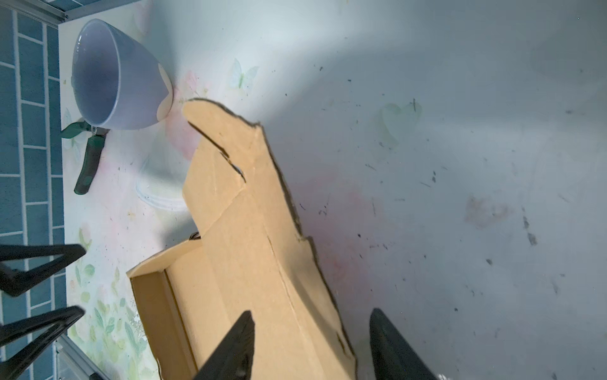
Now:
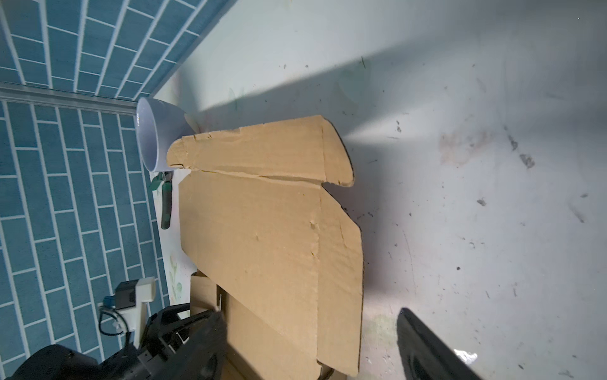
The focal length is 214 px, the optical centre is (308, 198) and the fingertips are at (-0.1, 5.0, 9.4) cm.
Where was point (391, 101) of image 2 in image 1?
[433, 152]
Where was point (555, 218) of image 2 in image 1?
[539, 286]
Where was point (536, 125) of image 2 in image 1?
[546, 214]
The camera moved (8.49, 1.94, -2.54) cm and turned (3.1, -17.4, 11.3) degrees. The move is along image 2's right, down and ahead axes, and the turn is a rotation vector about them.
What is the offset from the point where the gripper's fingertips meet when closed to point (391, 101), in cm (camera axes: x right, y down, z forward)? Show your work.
Match in image 1: (433, 152)
Lens distortion: small
Corrected for the turn = (433, 152) rotated by (-3.1, 17.4, -11.3) degrees = (524, 117)
Shift in x = 524 - 391 = 133 px
Pixels from centre = 524 - 308 = 216 px
Depth = (focal length × move right - pixels from centre × move ahead) / shift = (214 × 8.49 - 216 × (-2.54)) / 133 = (1816.86 - (-548.64)) / 133 = 2365.5 / 133 = 17.8 cm
Right of the camera ≈ 6.9 cm
Down from the camera ≈ -7.5 cm
From the fingertips = (right, down, depth) - fingertips = (6.9, -7.5, 17.8) - (-0.1, 5.0, 9.4) = (7.0, -12.5, 8.4) cm
Would the fingertips close on that exact spot? no
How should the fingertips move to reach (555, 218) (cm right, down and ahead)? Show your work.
Match in image 1: (539, 286)
Lens distortion: small
Corrected for the turn = (539, 286) rotated by (-3.1, 17.4, -11.3) degrees = (800, 272)
Shift in x = 800 - 555 = 245 px
Pixels from centre = 800 - 308 = 492 px
Depth = (focal length × move right - pixels from centre × move ahead) / shift = (214 × 8.49 - 492 × (-2.54)) / 245 = (1816.86 - (-1249.68)) / 245 = 3066.54 / 245 = 12.5 cm
Right of the camera ≈ 14.5 cm
Down from the camera ≈ 1.0 cm
From the fingertips = (right, down, depth) - fingertips = (14.5, 1.0, 12.5) - (-0.1, 5.0, 9.4) = (14.6, -4.0, 3.1) cm
Would the fingertips close on that exact spot? no
